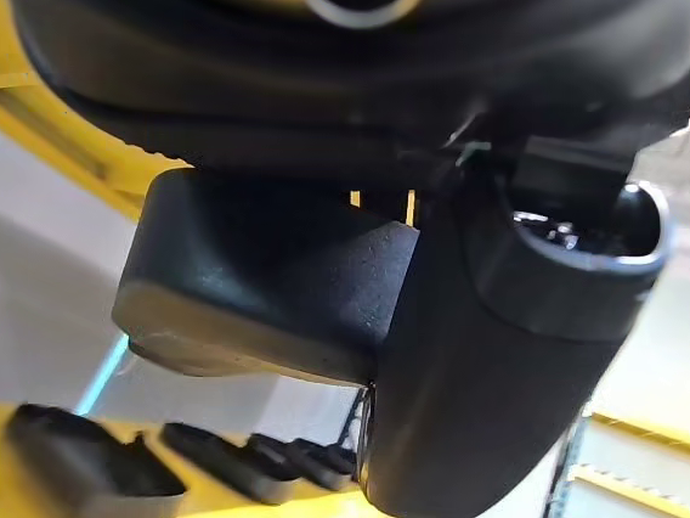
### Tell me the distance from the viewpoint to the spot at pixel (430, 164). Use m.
about 0.062 meters

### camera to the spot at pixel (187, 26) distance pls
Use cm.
about 5.1 centimeters

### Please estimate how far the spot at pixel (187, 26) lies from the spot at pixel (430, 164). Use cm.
about 4.0 centimeters

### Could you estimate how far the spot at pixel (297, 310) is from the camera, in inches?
about 3.4 inches

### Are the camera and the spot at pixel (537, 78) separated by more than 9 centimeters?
no

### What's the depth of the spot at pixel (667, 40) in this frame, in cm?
about 4.5 centimeters

